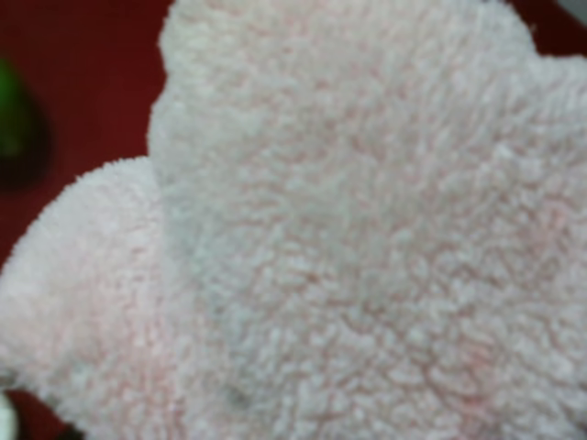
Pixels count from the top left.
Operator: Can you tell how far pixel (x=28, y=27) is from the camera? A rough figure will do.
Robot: 38 cm from the camera.
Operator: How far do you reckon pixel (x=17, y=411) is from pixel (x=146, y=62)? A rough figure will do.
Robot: Approximately 22 cm.
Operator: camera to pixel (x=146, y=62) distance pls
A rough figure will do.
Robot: Maybe 36 cm.
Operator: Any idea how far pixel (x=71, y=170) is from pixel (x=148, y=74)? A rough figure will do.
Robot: It comes to 8 cm.
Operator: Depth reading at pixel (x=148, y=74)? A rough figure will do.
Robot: That's 36 cm.
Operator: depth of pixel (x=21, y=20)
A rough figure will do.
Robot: Somewhere near 38 cm.
